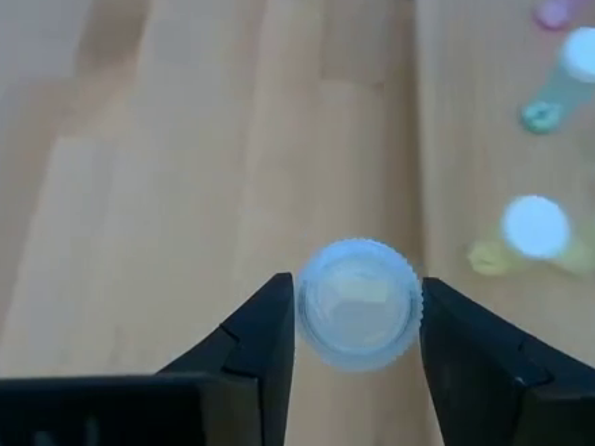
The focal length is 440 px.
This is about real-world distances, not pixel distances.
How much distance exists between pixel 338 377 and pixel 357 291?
181 millimetres

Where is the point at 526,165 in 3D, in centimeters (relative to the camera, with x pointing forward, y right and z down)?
(24.9, 13.5, -3.4)

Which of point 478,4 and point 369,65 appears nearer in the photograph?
point 478,4

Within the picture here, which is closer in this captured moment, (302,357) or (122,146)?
(302,357)

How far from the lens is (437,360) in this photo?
88 mm

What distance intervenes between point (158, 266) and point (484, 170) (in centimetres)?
21.4

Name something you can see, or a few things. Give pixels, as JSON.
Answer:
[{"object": "clear-whitish medicine bottle", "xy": [359, 303]}]

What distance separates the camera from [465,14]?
282 mm

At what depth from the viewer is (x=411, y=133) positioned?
30.9 centimetres

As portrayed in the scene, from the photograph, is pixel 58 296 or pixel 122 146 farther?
pixel 122 146

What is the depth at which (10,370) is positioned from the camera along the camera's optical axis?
0.919 ft

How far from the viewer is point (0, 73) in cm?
34.7

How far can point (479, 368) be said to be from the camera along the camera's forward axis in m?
0.07

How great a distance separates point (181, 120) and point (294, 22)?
0.388 ft

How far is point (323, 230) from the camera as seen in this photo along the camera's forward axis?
11.51 inches

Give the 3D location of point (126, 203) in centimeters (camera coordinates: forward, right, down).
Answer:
(30.8, -11.7, -1.3)

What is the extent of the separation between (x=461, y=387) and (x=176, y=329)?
0.763 ft

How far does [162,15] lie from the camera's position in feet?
1.16
